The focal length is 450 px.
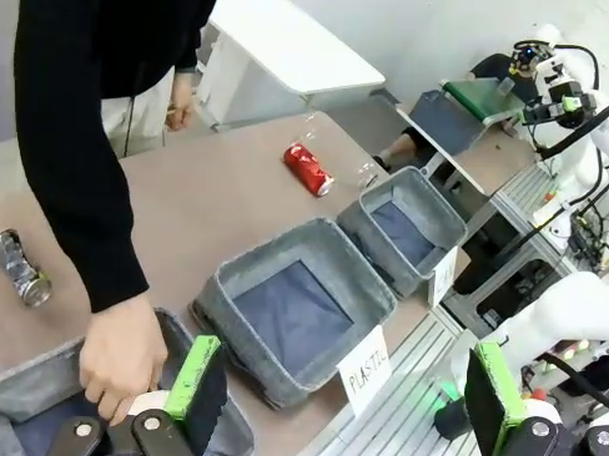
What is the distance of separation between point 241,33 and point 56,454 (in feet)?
4.950

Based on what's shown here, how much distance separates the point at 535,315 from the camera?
0.856 metres

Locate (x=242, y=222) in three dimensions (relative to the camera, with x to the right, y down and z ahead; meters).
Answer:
(-0.117, -0.011, 0.855)

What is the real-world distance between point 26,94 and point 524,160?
2617 mm

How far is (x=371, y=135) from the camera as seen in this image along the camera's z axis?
3.119 m

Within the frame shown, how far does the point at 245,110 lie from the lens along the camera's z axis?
2.625 metres

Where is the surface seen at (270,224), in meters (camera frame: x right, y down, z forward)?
(-0.067, -0.006, 0.884)

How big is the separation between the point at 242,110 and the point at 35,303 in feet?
7.210

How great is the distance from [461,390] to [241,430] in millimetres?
661

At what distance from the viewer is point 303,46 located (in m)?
1.549

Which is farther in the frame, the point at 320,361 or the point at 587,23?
the point at 587,23

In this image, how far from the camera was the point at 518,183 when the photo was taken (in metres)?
2.141

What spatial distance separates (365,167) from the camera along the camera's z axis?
3.878 feet

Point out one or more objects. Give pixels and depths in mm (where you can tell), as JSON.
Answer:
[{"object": "printed can", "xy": [21, 269], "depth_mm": 542}, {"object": "CAN basket", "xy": [356, 238]}]

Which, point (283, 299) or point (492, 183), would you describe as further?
point (492, 183)

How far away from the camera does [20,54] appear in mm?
389

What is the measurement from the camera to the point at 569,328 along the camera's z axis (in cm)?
77.8

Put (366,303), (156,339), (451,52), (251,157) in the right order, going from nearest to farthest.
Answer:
(156,339) → (366,303) → (251,157) → (451,52)
